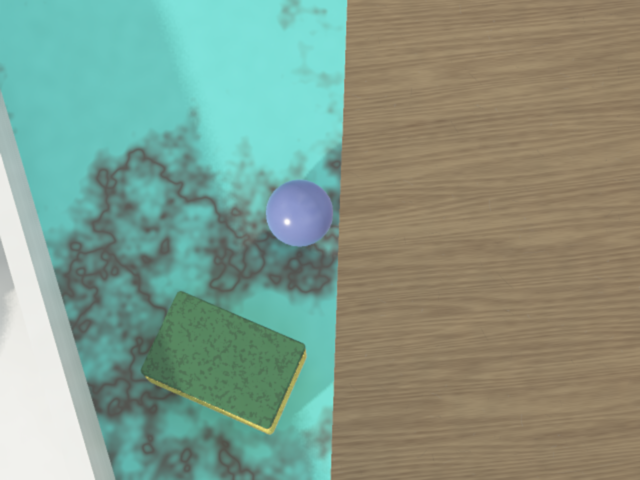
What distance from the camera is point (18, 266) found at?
2.290 feet

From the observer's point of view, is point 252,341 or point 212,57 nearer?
point 252,341

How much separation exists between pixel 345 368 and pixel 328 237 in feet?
2.678

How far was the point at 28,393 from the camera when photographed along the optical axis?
2.464 feet

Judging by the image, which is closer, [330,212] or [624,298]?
[330,212]

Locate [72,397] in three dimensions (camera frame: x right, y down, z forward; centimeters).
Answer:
(-14.2, 9.0, 68.3)

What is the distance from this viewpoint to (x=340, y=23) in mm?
817

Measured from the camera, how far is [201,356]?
0.720m

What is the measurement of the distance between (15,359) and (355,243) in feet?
2.948

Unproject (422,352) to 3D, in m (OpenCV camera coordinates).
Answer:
(0.136, 0.149, 1.581)

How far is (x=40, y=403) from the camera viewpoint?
2.459ft

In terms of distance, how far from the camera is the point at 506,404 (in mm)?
1563

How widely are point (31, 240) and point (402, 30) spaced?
1.060 metres

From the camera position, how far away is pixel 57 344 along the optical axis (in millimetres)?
692

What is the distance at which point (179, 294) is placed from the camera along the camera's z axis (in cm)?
72.9

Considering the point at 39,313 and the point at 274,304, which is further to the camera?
the point at 274,304

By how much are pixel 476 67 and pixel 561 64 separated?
120 millimetres
